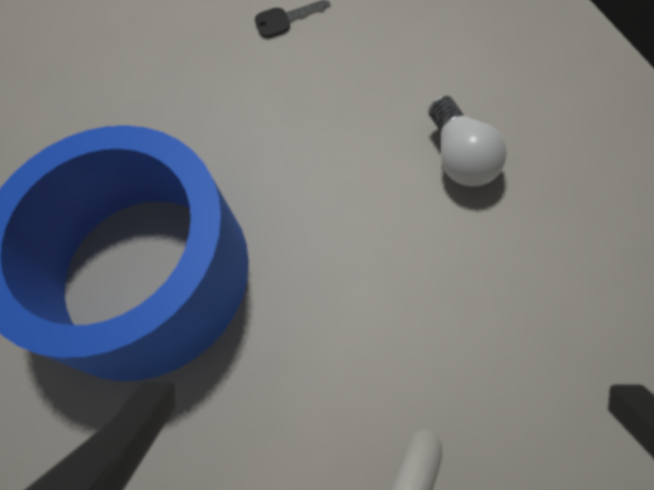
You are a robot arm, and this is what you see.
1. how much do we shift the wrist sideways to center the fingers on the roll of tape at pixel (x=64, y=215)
left by 139 mm
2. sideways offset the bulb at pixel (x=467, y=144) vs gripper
right by 42 mm
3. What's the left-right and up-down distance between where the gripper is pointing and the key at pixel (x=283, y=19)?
left by 47 mm / up by 126 mm
